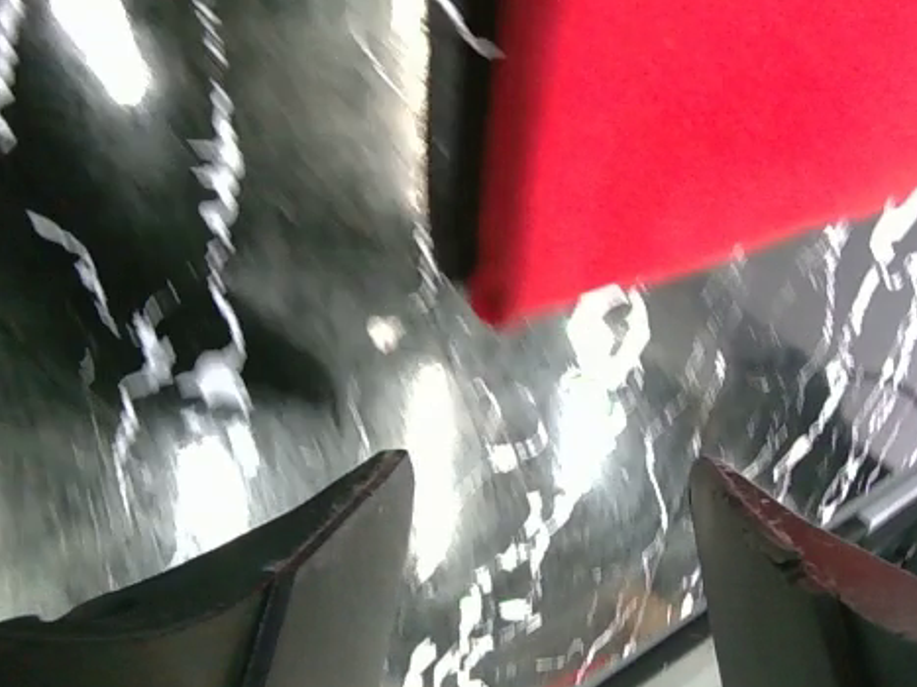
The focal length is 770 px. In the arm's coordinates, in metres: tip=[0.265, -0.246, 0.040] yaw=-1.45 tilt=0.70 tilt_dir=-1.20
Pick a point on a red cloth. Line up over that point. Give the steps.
Red cloth: pixel (725, 75)
Spot straight below the gripper: (459, 390)
Gap right in the picture ≈ 0.055 m
Gap up in the picture ≈ 0.062 m
Picture right, in the arm's axes = (cos(yaw), sin(yaw)) = (cos(-1.45), sin(-1.45)) = (0.121, -0.993)
Picture up, in the arm's axes = (-sin(yaw), cos(yaw)) = (0.993, 0.121)
Move = gap right · picture right + gap up · picture up = 0.055 · (0.121, -0.993) + 0.062 · (0.993, 0.121) = (0.068, -0.047) m
New position = tip + move = (0.265, -0.246) + (0.068, -0.047) = (0.333, -0.293) m
Distance to move = √(0.068² + (-0.047)²) = 0.083 m
Lined up already (within 0.02 m)? 0.083 ≥ 0.02, so no
